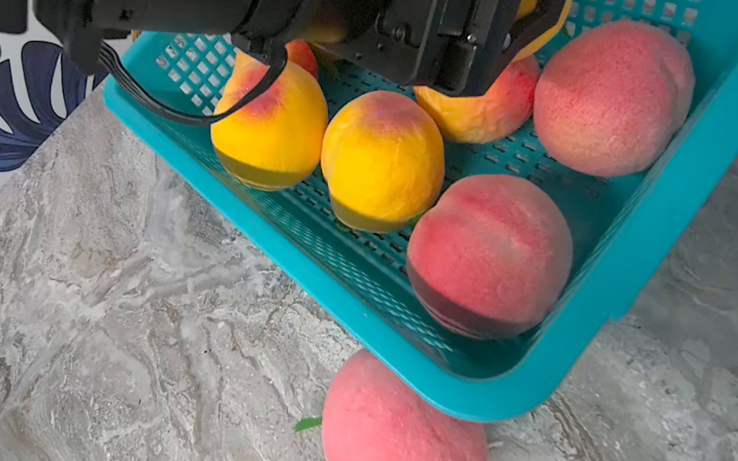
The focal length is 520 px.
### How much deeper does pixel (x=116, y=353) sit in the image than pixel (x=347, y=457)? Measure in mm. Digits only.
144

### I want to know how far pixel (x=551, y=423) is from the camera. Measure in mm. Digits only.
284

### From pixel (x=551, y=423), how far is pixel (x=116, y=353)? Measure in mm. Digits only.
305

